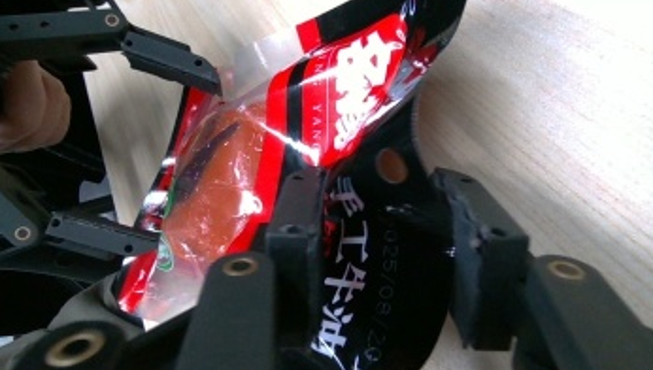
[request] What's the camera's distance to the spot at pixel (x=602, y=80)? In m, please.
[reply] roughly 0.098 m
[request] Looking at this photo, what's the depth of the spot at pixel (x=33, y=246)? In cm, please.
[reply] roughly 15.3 cm
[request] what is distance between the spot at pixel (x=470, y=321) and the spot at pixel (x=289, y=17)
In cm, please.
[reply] roughly 15.1 cm
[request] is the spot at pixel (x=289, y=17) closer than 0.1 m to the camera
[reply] no
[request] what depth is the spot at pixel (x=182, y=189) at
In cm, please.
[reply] roughly 14.1 cm
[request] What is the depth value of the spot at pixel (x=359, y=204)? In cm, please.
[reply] roughly 9.0 cm
